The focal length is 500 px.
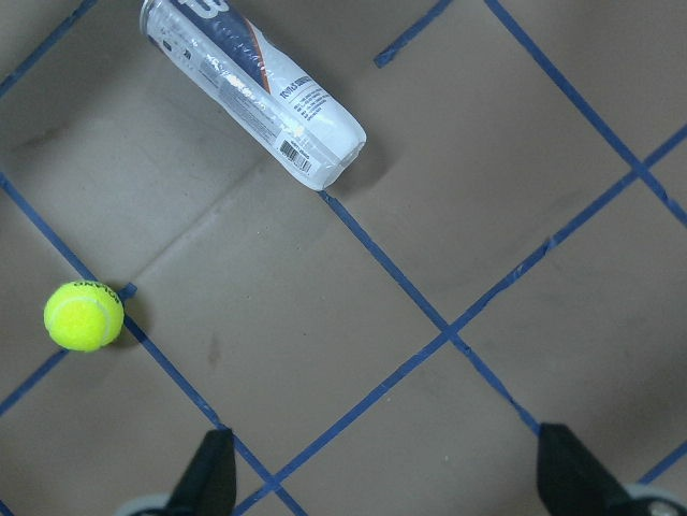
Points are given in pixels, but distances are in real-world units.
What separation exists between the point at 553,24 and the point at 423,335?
0.322m

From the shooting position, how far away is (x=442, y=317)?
19.29 inches

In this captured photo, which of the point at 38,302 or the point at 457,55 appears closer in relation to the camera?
the point at 457,55

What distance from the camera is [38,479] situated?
529 mm

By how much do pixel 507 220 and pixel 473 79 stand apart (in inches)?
5.50

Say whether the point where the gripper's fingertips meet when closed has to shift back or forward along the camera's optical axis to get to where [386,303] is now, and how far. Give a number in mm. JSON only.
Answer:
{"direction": "forward", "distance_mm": 333}

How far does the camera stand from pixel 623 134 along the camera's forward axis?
0.469 metres

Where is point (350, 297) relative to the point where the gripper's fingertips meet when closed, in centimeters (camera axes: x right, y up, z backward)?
(-1.0, 1.8, -33.5)

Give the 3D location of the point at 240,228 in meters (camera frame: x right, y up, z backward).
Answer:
(-0.109, 0.026, -0.498)

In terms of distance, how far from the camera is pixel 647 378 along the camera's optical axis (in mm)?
480

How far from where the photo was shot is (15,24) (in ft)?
1.645

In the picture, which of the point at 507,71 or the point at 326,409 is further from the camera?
the point at 326,409

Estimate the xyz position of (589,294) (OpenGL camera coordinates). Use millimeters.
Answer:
(232, -38, -479)

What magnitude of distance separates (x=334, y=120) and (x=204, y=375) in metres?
0.288

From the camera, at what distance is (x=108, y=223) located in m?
0.506

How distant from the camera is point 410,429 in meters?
0.498

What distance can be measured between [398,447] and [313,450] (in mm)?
86

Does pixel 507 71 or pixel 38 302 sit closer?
pixel 507 71

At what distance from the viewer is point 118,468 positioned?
1.711ft

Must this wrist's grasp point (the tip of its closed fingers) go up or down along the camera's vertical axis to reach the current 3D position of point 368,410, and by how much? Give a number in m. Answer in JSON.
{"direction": "down", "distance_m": 0.096}

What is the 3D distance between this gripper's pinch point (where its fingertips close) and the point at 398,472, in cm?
38.0

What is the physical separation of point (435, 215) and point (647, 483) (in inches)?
13.28

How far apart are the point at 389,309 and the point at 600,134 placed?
0.261 meters

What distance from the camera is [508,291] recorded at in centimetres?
48.4

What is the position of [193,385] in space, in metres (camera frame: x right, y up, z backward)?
(-0.161, -0.135, -0.511)
